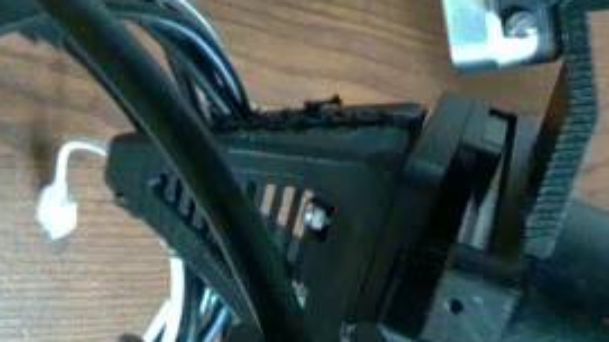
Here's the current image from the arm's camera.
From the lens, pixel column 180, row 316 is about 24.0 cm away.
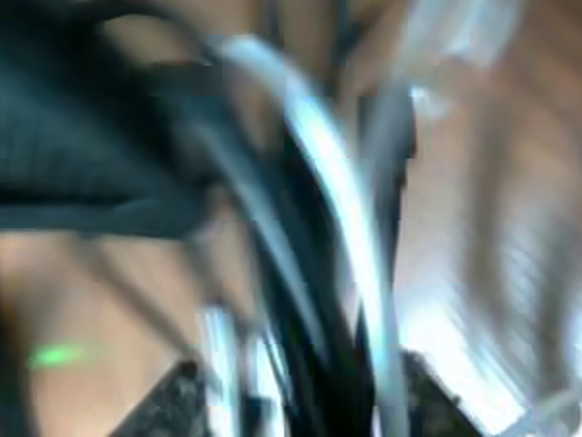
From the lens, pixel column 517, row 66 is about 20.2 cm away.
